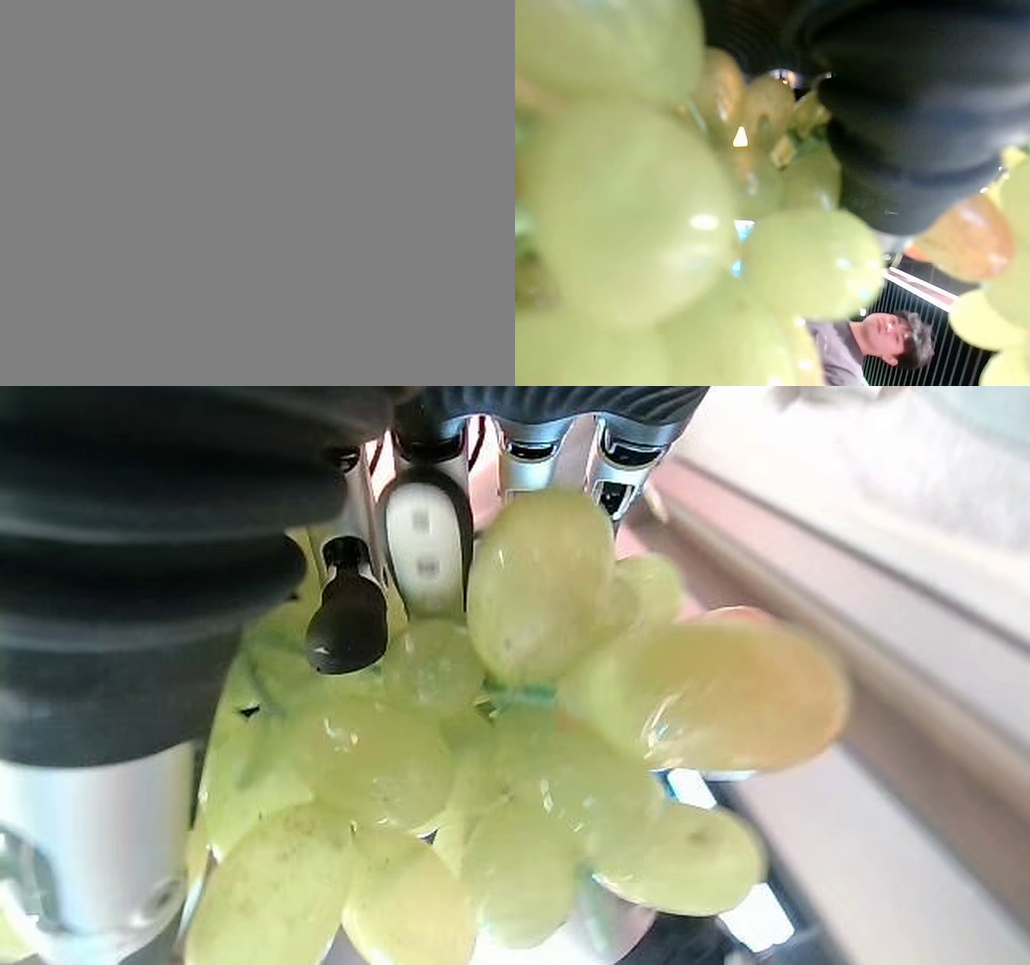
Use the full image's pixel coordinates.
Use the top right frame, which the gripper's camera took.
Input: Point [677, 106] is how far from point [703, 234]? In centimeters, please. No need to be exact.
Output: About 4 cm.
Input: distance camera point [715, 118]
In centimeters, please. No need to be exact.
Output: About 7 cm.
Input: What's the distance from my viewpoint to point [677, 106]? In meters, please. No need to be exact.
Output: About 0.06 m.
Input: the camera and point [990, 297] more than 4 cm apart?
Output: Yes.
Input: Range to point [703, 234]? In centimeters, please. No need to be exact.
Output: About 8 cm.
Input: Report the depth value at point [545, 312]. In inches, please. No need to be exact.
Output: About 3 in.
